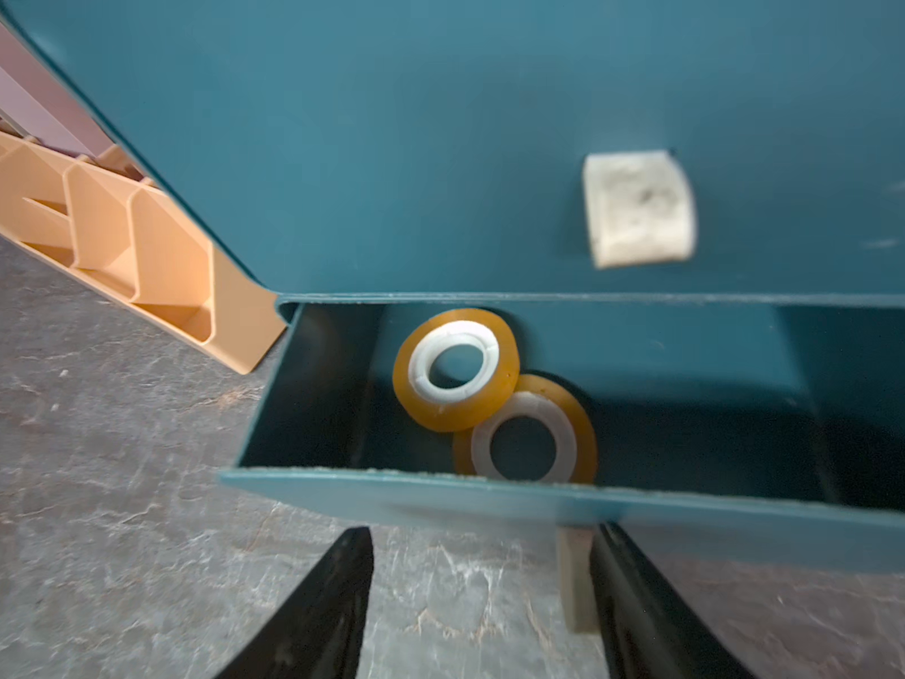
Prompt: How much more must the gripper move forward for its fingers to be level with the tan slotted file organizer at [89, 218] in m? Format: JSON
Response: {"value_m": 0.234}

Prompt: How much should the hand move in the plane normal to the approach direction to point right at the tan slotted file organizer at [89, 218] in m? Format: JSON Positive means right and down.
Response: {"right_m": -0.301, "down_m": -0.030}

